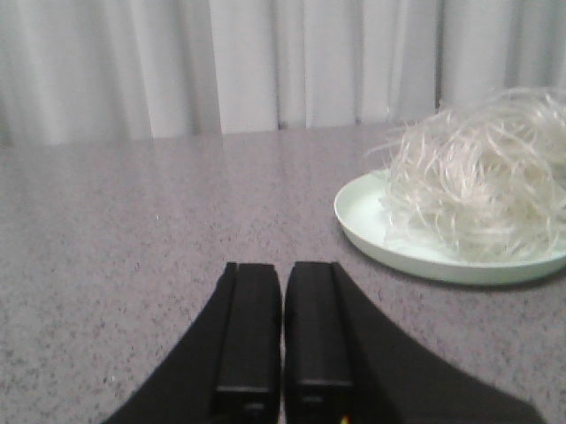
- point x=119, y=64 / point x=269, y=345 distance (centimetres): 69.9
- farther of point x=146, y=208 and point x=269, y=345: point x=146, y=208
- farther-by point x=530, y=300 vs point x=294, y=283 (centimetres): 15.5
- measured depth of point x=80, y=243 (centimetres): 36.9
